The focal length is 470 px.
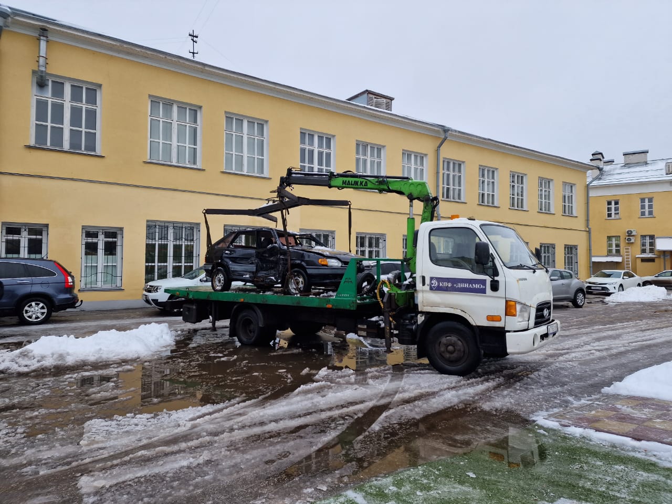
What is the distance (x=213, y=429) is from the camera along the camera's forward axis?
4672mm

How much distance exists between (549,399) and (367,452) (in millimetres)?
2807

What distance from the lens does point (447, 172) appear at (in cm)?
2402

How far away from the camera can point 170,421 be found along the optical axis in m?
4.91

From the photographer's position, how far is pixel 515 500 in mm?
3289

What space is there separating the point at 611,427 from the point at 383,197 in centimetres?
1719

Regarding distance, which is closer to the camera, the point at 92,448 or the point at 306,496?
the point at 306,496

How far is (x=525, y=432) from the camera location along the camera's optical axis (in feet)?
15.0

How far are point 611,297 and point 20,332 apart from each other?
22.5 meters

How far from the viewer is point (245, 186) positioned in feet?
57.5

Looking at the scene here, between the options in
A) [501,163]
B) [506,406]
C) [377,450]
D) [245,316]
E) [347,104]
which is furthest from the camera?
[501,163]

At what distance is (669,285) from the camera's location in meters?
28.1

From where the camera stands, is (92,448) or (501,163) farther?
(501,163)

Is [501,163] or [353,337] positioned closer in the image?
[353,337]

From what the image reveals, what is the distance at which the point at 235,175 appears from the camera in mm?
17266

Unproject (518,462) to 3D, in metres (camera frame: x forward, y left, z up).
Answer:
(3.90, -1.51, -1.74)

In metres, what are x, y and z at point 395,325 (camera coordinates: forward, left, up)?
(7.25, -0.91, -1.12)

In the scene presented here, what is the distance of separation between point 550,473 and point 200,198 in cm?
1467

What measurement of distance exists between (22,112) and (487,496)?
50.5 ft

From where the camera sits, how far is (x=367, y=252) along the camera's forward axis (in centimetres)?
2083

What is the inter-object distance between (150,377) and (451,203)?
63.7ft

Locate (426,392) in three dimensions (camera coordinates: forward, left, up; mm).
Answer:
(5918, -1133, -1763)

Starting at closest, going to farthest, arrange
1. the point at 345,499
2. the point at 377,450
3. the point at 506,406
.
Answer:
the point at 345,499 → the point at 377,450 → the point at 506,406
